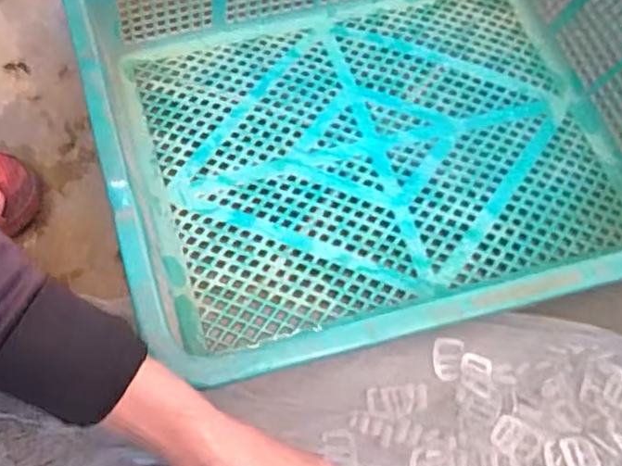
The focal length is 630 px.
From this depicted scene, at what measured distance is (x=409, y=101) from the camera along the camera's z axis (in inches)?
24.30

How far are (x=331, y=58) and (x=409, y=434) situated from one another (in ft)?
1.15

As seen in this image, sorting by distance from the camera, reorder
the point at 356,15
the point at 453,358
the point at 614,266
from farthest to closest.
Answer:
the point at 356,15, the point at 453,358, the point at 614,266

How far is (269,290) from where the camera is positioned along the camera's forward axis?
0.52m

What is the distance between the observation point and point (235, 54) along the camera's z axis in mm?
605

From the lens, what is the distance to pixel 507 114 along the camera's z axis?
633mm

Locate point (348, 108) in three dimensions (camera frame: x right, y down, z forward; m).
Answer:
(0.030, -0.116, 0.601)

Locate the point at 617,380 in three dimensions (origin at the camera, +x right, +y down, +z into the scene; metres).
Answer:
(0.227, 0.112, 0.528)

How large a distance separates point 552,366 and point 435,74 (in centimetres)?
28.5

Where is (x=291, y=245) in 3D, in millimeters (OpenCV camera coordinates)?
(-19, 10, 536)

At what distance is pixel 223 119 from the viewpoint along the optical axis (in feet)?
1.87

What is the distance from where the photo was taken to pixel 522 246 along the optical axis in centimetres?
57.8

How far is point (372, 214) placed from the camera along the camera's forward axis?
561 millimetres

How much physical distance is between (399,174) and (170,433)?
1.106 ft

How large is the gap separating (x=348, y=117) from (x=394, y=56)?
86 mm

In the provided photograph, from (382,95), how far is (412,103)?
0.096 ft

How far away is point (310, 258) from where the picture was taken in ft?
1.76

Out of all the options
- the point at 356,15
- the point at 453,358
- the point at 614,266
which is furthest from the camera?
the point at 356,15

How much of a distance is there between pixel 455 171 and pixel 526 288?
191 millimetres

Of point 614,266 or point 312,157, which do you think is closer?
point 614,266

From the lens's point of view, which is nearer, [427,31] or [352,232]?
[352,232]

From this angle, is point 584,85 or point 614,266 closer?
point 614,266

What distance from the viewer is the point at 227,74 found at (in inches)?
23.28
